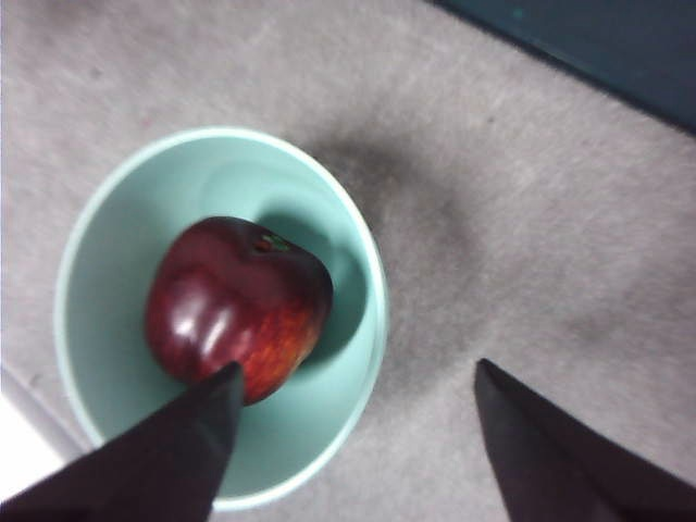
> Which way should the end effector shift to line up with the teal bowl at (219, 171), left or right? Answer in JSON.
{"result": "left"}
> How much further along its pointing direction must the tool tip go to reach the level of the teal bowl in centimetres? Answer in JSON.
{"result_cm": 7.5}
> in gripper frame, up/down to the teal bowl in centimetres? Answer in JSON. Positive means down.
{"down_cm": -3.7}
